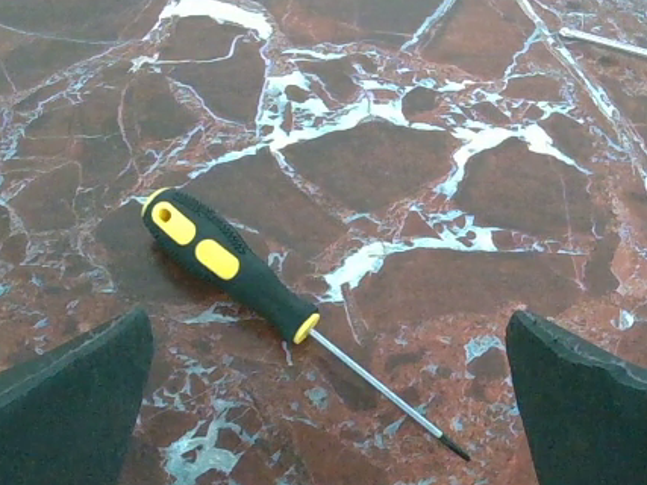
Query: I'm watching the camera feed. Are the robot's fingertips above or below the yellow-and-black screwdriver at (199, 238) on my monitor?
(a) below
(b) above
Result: a
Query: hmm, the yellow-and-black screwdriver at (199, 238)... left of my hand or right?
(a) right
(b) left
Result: b
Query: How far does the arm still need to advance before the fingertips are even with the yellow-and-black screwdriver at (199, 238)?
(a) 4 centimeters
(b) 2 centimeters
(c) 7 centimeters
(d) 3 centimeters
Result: c
